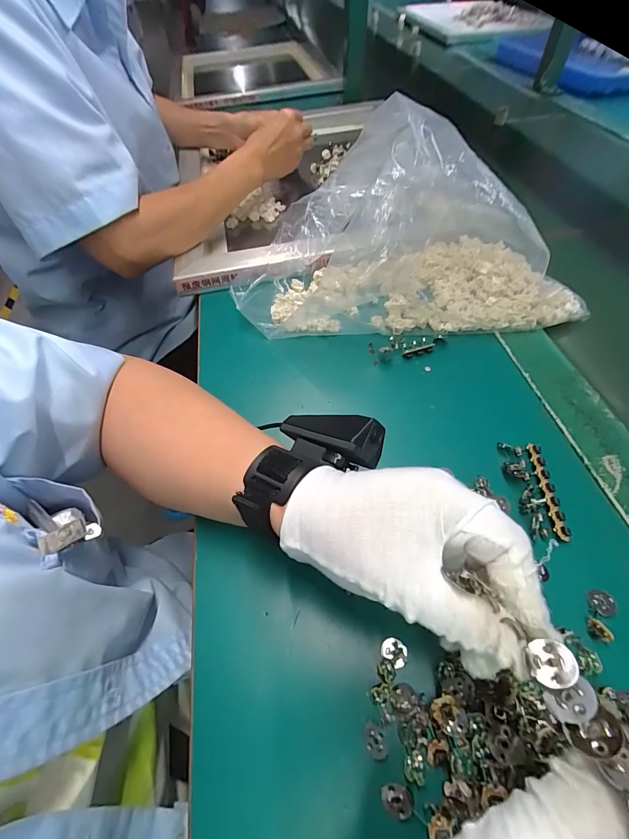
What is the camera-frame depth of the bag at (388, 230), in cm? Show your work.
Opposite edges: (233, 301), (584, 301)
Physical span across the view ≈ 35.2 cm
Apparent span = 584 − 233 = 351 px
Focal length ≈ 360 px
Distance = focal length × physical span ÷ apparent span = 360 × 35.2 ÷ 351 = 36.1 cm
